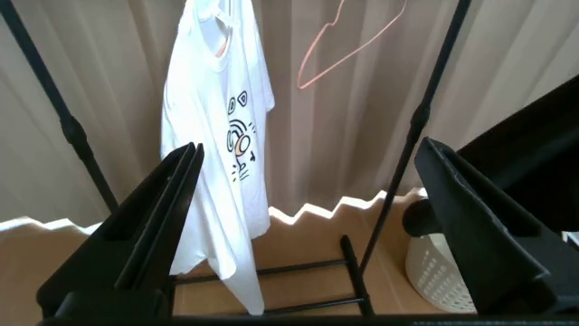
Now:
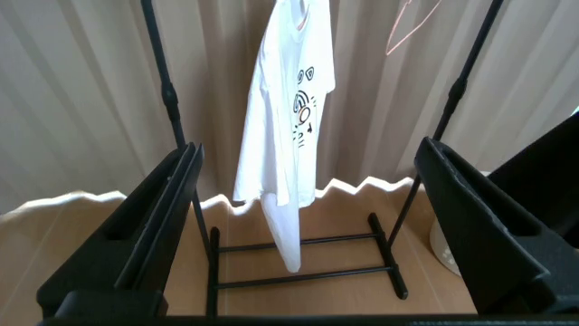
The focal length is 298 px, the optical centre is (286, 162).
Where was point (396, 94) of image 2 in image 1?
[364, 111]
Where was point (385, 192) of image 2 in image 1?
[360, 210]
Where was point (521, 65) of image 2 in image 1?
[495, 79]
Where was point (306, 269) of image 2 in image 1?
[272, 303]
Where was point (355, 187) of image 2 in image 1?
[329, 210]
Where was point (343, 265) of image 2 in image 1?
[310, 296]
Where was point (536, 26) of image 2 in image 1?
[509, 39]
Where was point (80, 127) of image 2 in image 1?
[14, 153]
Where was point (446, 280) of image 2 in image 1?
[421, 310]
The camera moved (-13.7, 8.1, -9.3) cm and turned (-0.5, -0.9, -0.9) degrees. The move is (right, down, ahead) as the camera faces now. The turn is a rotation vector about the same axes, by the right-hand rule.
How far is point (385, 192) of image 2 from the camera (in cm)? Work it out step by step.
Match in image 1: (360, 210)
Lens distortion: small
With the camera's turn undone = (360, 210) rotated by (0.5, 0.9, 0.9) degrees = (364, 209)
Shift in x = 364 - 385 = -21 px
Pixels from centre = 364 - 286 = 78 px
Depth = (focal length · move right - pixels from centre · move ahead) / shift = (298 · (-13.7) - 78 · (-9.3)) / (-21) = (-4082.6 - (-725.4)) / (-21) = -3357.2 / (-21) = 159.9 cm
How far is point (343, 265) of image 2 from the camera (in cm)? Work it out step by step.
Match in image 1: (310, 296)
Lens distortion: small
With the camera's turn undone = (310, 296) rotated by (0.5, 0.9, 0.9) degrees = (313, 293)
Shift in x = 313 - 343 = -30 px
Pixels from centre = 313 - 286 = 27 px
Depth = (focal length · move right - pixels from centre · move ahead) / shift = (298 · (-13.7) - 27 · (-9.3)) / (-30) = (-4082.6 - (-251.1)) / (-30) = -3831.5 / (-30) = 127.7 cm
